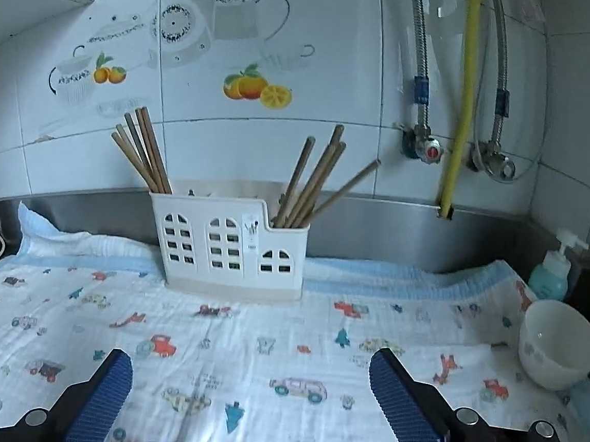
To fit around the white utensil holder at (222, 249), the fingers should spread seven inches.
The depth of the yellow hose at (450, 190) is sixteen inches.
